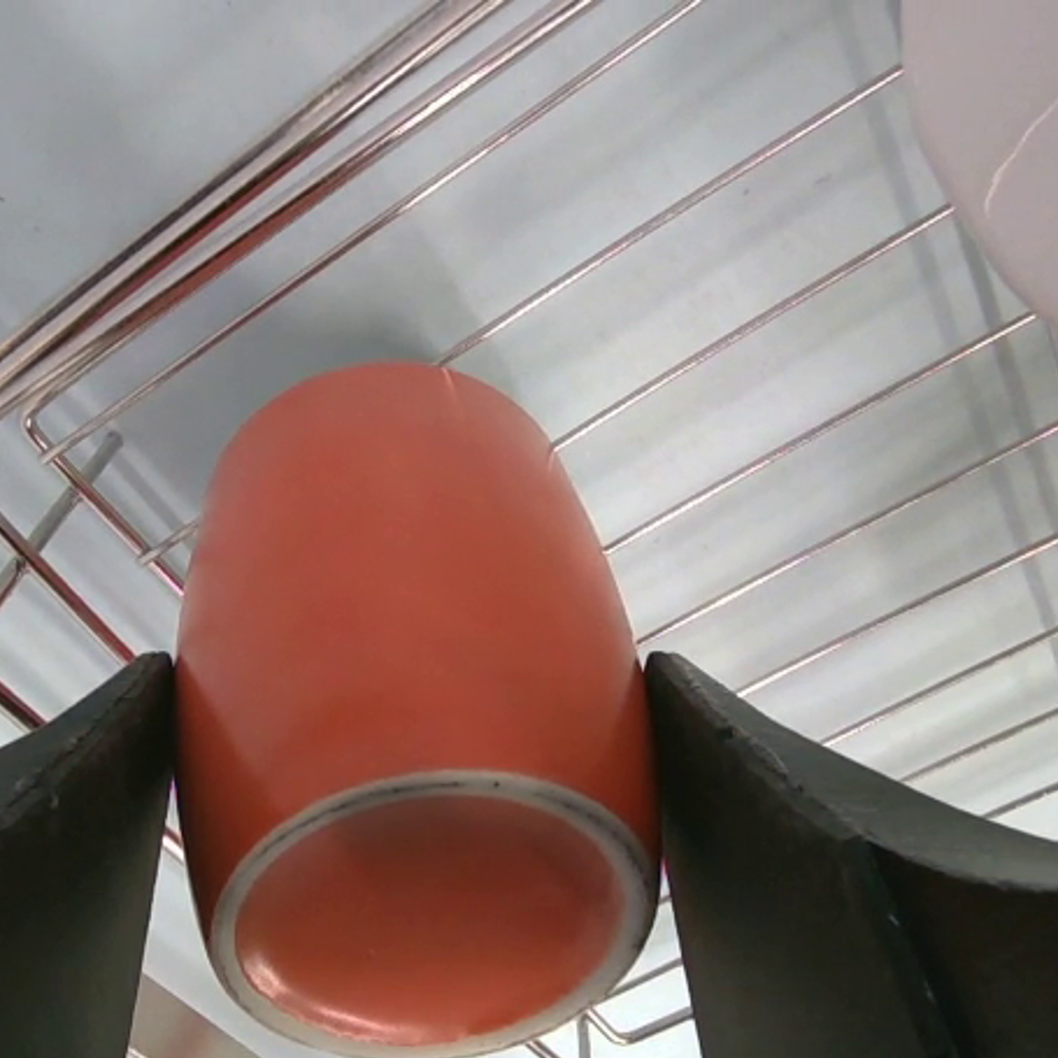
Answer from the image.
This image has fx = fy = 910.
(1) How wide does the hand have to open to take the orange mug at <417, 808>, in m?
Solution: About 0.066 m.
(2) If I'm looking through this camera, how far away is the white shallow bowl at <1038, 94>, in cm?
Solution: About 10.1 cm.
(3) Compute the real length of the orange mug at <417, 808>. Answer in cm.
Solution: About 11.4 cm.
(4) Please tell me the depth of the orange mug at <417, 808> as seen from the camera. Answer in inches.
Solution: About 4.2 in.
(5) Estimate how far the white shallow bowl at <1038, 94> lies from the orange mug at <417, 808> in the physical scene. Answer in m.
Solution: About 0.107 m.
